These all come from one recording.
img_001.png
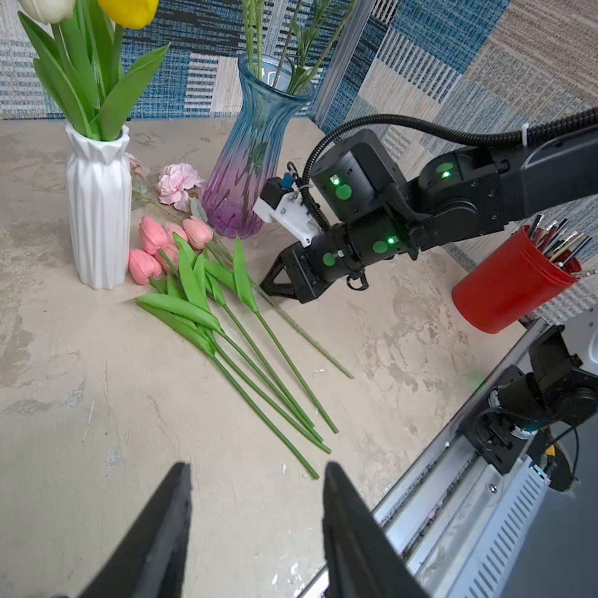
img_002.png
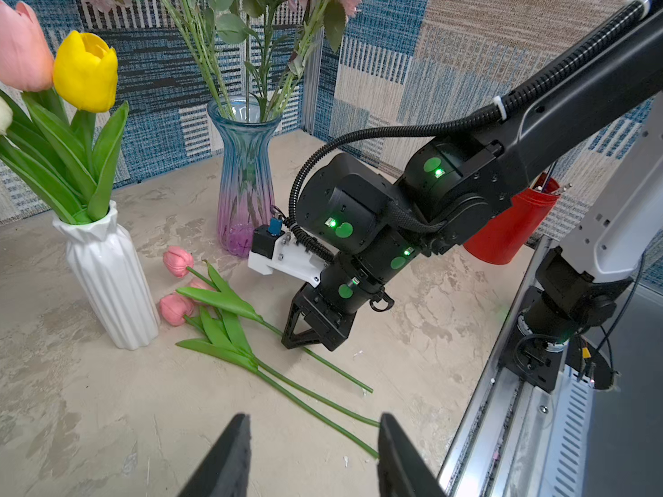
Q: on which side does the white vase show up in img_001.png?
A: Left.
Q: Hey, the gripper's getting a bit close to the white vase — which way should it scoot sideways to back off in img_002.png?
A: Right.
